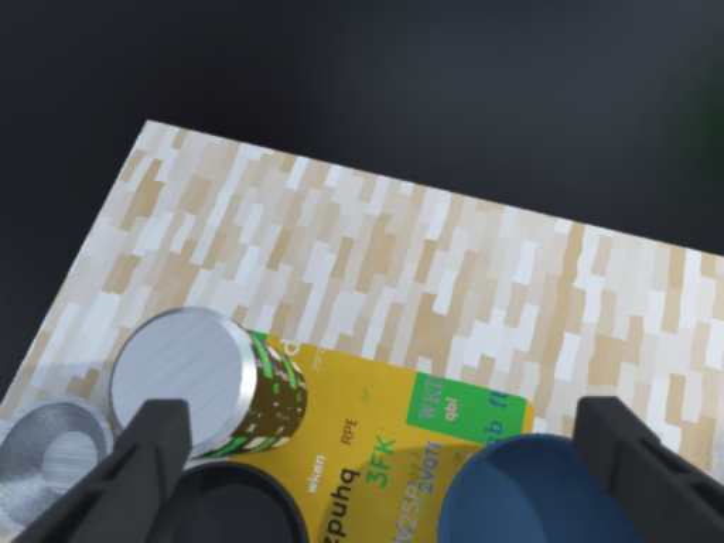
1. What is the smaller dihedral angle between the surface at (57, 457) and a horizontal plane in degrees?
0
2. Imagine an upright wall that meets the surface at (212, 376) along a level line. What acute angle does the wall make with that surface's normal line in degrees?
0
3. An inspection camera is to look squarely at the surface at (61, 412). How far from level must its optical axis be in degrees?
42
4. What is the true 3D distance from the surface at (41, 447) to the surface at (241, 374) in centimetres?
20.8
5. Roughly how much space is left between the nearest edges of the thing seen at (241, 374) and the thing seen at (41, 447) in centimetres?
5.4
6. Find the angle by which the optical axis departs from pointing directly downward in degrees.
19
